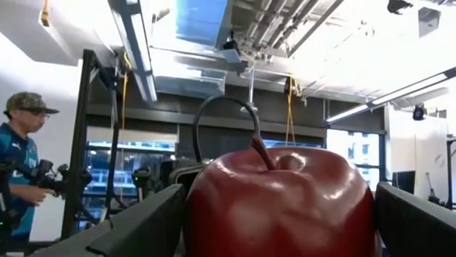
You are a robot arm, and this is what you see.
In the left-right direction, the apple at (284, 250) is displaced from the claw by 0.3 cm left.
